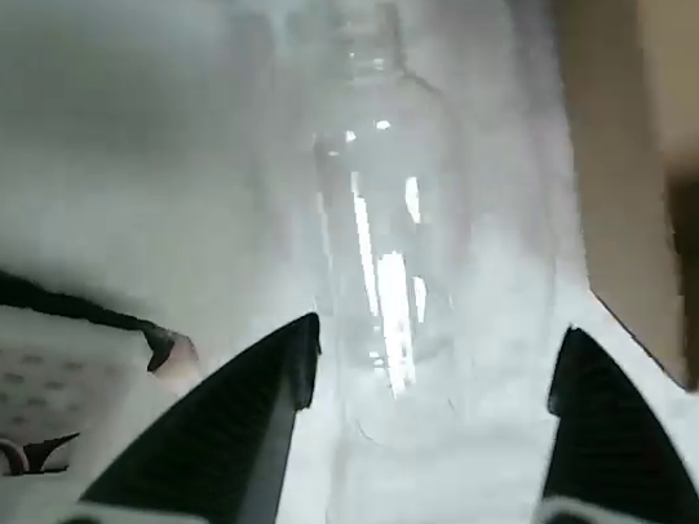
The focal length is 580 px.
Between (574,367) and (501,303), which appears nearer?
(574,367)

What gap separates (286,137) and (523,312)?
3.79 inches

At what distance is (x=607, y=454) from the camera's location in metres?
0.09

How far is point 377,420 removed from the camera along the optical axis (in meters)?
0.21

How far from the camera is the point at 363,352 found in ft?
0.65

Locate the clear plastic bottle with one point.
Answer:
(388,225)

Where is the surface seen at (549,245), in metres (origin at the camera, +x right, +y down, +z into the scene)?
(0.065, -0.005, 0.186)

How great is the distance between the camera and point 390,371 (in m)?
0.20

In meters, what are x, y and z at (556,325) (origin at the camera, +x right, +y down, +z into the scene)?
(0.070, 0.022, 0.196)

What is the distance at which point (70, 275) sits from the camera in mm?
184

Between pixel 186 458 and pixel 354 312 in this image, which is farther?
pixel 354 312

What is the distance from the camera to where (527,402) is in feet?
0.68

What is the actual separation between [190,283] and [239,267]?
0.02m

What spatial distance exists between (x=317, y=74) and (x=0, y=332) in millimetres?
118

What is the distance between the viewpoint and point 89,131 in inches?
6.64

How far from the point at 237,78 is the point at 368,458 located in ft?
0.45

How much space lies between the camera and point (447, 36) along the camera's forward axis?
161 millimetres
